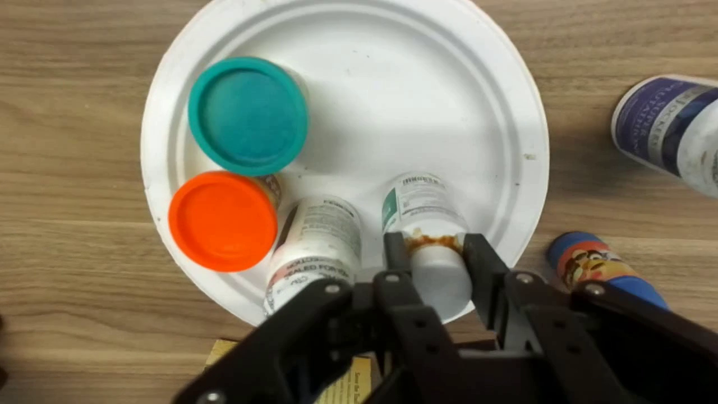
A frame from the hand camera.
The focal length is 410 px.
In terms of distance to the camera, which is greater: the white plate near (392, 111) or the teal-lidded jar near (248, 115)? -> The white plate is the more distant one.
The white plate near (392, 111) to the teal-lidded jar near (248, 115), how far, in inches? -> About 3 in, straight-line.
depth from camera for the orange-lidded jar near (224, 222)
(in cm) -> 20 cm or so.
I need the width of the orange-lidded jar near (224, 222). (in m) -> Best guess: 0.05 m.
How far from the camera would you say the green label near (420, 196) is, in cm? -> 20 cm or so.
